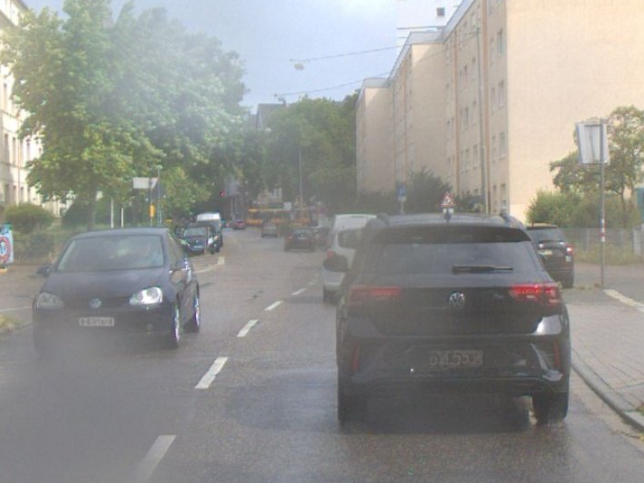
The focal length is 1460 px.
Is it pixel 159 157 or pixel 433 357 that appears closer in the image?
pixel 433 357

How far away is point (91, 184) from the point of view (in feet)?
200

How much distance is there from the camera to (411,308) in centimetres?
1041

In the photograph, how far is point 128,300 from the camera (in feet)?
58.6

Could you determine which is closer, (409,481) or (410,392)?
(409,481)

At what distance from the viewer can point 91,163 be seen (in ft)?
195

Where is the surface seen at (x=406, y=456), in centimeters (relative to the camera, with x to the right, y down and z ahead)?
(58, 139, 993)

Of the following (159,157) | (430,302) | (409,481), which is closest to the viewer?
(409,481)

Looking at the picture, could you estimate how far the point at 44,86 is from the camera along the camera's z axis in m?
60.5

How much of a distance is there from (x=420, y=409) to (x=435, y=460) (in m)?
0.85

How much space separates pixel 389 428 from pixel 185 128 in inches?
2050

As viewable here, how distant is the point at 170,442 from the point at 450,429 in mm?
1967

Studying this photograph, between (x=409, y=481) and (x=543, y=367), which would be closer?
(x=409, y=481)

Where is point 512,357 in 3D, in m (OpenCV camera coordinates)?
(1.36, 0.79, 10.38)

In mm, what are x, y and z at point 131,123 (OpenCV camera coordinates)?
(-7788, -4636, 59812)

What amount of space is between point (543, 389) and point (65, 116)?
51.2 meters

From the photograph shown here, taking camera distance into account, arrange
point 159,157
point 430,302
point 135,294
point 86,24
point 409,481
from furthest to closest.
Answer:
point 159,157 → point 86,24 → point 135,294 → point 430,302 → point 409,481

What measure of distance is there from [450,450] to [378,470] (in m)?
0.55

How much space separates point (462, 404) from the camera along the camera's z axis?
34.0 ft

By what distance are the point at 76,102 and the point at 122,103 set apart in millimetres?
2086

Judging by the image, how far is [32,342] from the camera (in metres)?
19.6

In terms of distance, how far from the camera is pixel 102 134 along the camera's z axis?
59.2 metres

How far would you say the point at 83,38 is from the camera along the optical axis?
59.7 meters
